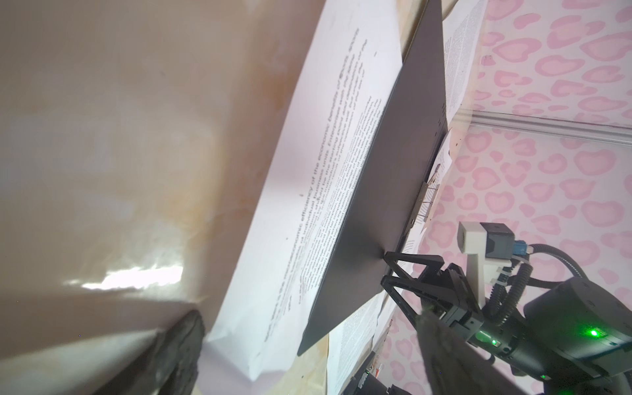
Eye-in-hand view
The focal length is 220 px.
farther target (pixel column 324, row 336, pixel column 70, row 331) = pixel column 324, row 336
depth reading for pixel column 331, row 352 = 0.290 m
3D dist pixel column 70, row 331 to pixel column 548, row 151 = 0.986 m
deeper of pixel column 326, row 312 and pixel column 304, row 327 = pixel column 326, row 312
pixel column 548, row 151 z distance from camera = 0.652 m
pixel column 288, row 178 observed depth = 0.114 m
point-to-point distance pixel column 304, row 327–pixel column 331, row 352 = 0.134 m
